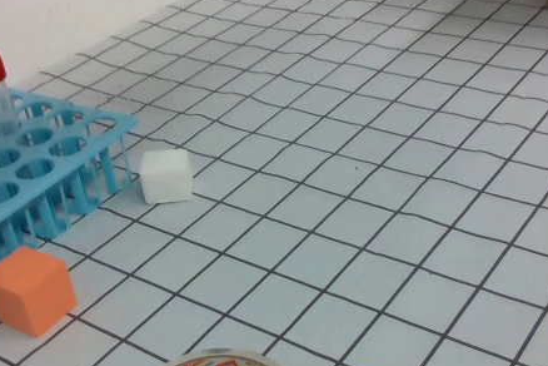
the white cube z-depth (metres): 0.562
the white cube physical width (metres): 0.038
